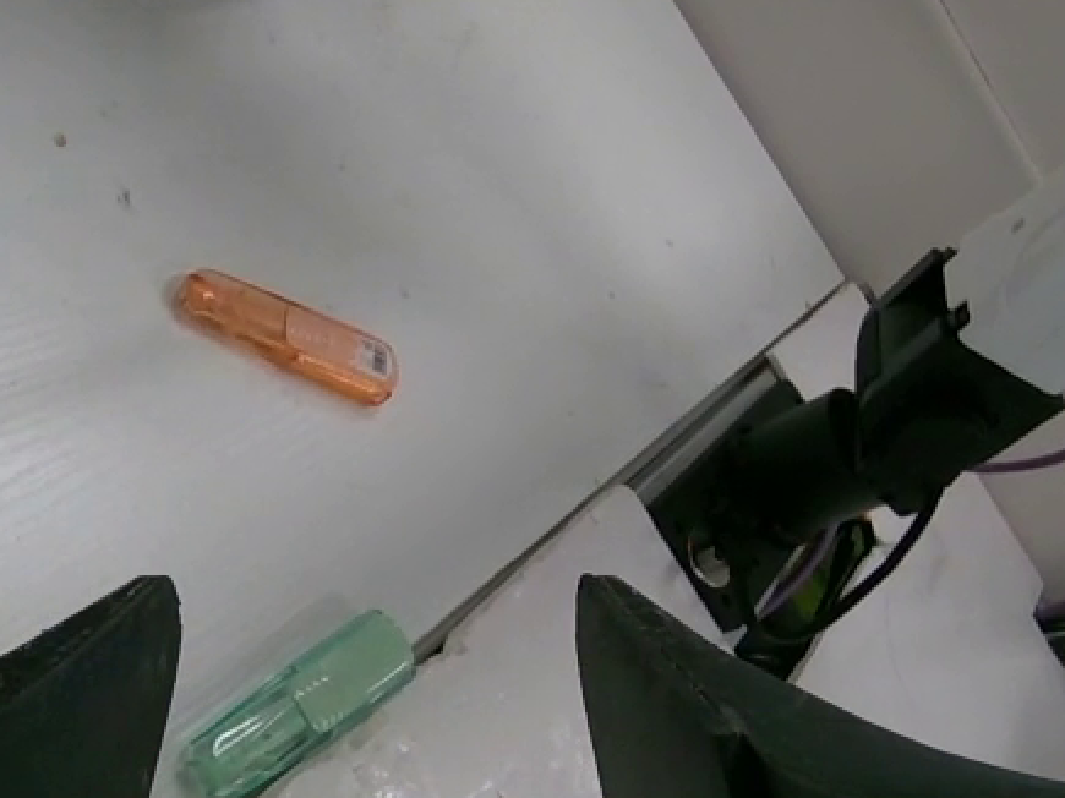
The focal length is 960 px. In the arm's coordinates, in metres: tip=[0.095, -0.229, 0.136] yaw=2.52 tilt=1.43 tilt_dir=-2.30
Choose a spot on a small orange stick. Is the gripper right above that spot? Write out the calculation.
Small orange stick: at (285, 336)
Where the gripper would land: (73, 762)
Error right in the image ≈ 0.046 m
Error up in the image ≈ 0.150 m
Image right, in the arm's axes = (cos(yaw), sin(yaw)) = (cos(2.52), sin(2.52)) = (-0.813, 0.582)
Image up, in the arm's axes = (-sin(yaw), cos(yaw)) = (-0.582, -0.813)
Move = error right × image right + error up × image up = 0.046 × (-0.813, 0.582) + 0.150 × (-0.582, -0.813) = (-0.125, -0.095) m
Goal = tip + move = (0.095, -0.229) + (-0.125, -0.095) = (-0.030, -0.324) m
Length of the move = √((-0.125)² + (-0.095)²) = 0.157 m
Lined up (within 0.02 m)? 0.157 ≥ 0.02, so no
